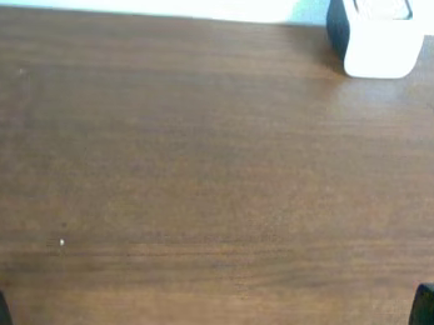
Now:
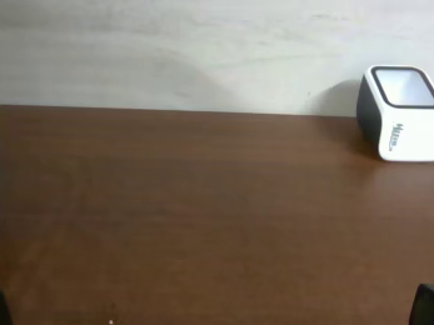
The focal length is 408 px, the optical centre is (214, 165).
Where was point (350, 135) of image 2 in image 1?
[318, 47]
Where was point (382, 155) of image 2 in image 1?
[347, 71]
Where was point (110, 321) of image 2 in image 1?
[61, 241]
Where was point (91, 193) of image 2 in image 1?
[41, 105]
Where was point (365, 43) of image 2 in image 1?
out of view
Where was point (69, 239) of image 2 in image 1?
[17, 156]
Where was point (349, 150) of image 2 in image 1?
[315, 63]
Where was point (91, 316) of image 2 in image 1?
[42, 235]
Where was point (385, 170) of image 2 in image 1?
[350, 86]
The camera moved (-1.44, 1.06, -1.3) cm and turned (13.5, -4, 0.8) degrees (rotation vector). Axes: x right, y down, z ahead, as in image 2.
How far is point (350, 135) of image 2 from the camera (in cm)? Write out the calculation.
Same point in image 1: (318, 47)
Lens distortion: small
Without the rotation = (318, 47) rotated by (-13.5, 4, -0.8) degrees = (343, 143)
Parallax in y = 143 - 135 = 8 px, too small to triangulate
Depth by eye ≈ 56.5 cm
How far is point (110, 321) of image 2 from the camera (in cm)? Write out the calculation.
Same point in image 1: (61, 241)
Lens distortion: small
Without the rotation = (61, 241) rotated by (-13.5, 4, -0.8) degrees = (84, 346)
Parallax in x = 84 - 110 = -26 px
Pixels from centre = 84 - 214 = -130 px
Depth = (focal length × move right - pixels from centre × move ahead) / parallax = (408 × (-1.44) - (-130) × (-1.3)) / (-26) = (-587.52 - 169) / (-26) = -756.52 / (-26) = 29.1 cm
